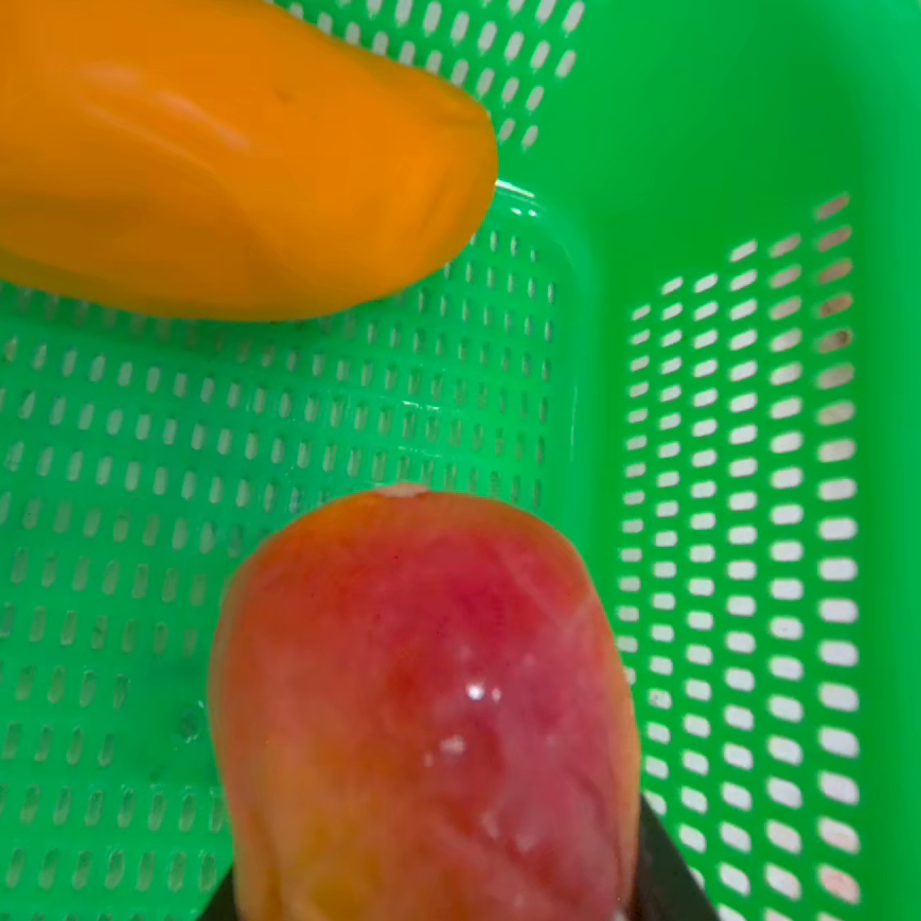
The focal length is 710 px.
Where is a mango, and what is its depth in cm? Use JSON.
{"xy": [419, 680], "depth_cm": 7.0}
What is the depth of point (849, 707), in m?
0.135
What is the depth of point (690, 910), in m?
0.072
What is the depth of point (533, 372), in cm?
21.6
